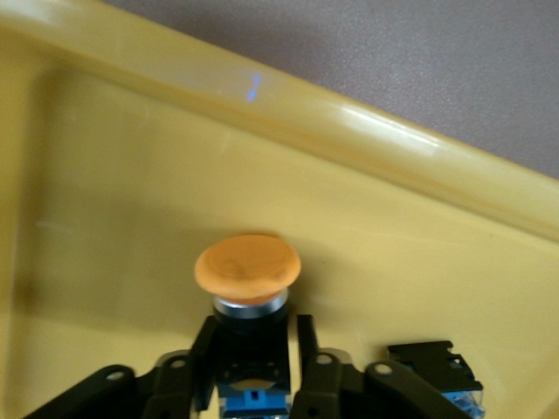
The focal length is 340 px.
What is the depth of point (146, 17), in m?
0.113
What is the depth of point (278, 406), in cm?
13.2
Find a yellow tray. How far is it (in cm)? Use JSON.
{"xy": [154, 144], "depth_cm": 12.7}
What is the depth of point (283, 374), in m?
0.125
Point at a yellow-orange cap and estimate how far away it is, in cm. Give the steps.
Location: (245, 270)
Opposite edges: (195, 269), (300, 269)
Span in pixels = 300 - 195 = 105 px
True span ≈ 3.7 cm
Distance from the camera = focal length × true span / span in pixels = 340 × 3.7 / 105 = 12.0 cm
